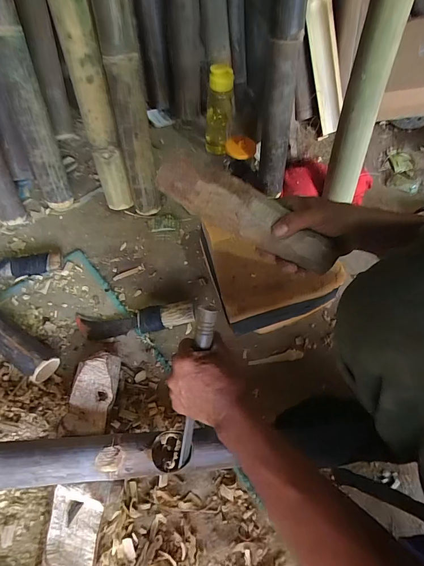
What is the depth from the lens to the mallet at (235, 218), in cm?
40.5
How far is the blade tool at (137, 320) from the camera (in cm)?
63.3
